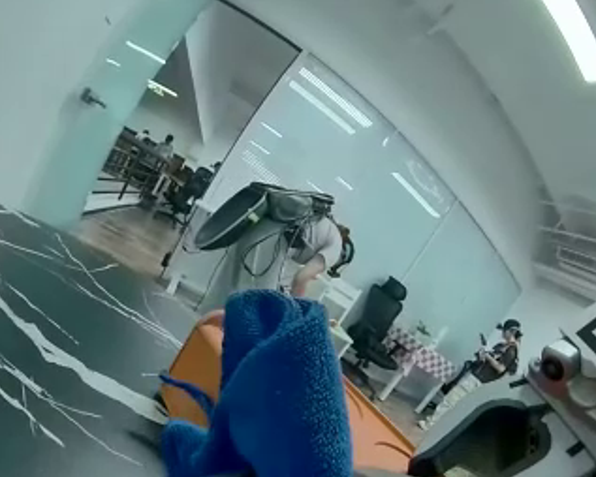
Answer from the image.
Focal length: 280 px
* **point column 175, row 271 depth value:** 216.2 cm
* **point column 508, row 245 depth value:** 339.2 cm
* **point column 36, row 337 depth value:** 15.9 cm
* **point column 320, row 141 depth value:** 272.8 cm
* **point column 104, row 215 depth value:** 307.6 cm
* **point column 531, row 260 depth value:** 353.3 cm
